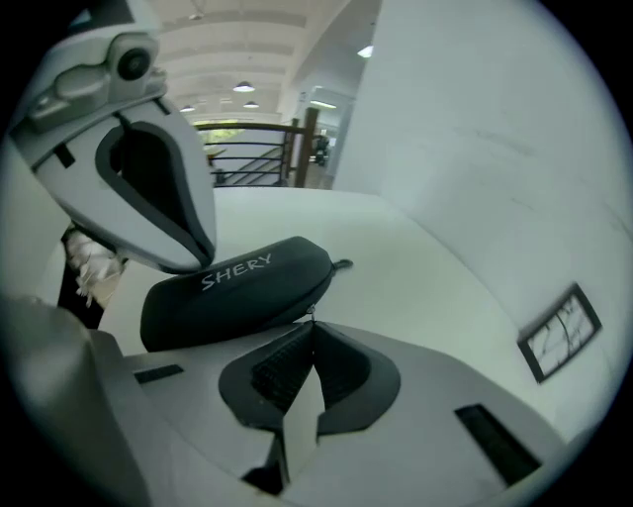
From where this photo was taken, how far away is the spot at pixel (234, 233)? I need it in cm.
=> 22.8 cm
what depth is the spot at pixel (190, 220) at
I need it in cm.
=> 6.5 cm
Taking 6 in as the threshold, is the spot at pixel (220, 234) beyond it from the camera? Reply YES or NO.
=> YES
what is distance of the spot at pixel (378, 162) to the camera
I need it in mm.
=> 509 mm
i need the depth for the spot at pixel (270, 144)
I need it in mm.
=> 1489 mm
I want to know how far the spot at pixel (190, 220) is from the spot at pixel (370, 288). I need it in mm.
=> 194 mm
